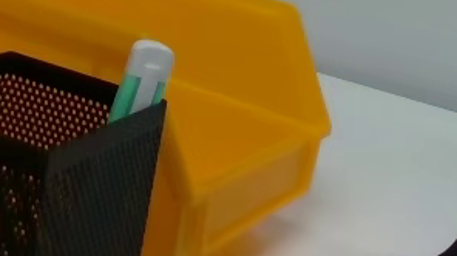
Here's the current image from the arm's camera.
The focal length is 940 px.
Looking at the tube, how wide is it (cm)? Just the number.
1.5
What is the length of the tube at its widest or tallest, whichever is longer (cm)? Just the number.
2.6
